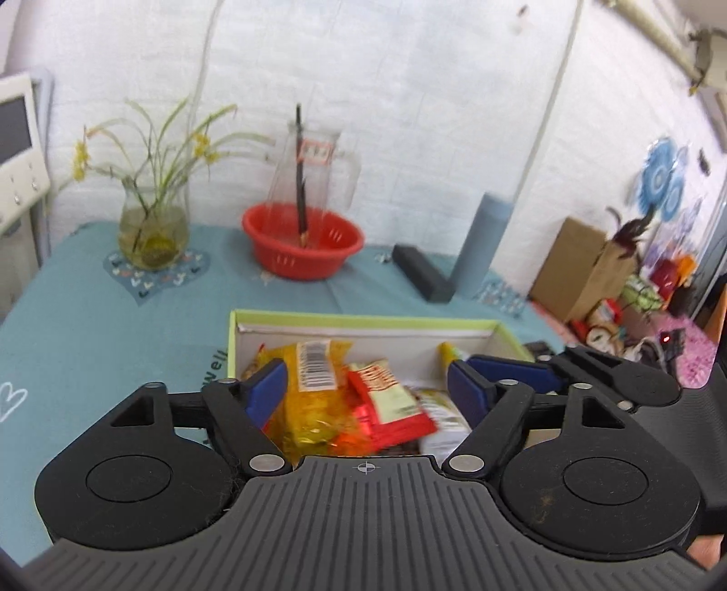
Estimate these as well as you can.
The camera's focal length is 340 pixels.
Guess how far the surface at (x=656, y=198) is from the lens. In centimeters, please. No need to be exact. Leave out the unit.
91
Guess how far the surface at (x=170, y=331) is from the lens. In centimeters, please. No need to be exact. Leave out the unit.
33
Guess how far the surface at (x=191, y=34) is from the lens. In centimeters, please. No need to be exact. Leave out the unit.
36
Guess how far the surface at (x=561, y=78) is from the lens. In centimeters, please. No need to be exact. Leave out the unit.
56
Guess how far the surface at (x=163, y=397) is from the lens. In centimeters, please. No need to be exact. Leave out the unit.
8
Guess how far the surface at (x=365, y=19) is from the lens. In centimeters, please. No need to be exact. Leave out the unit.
43
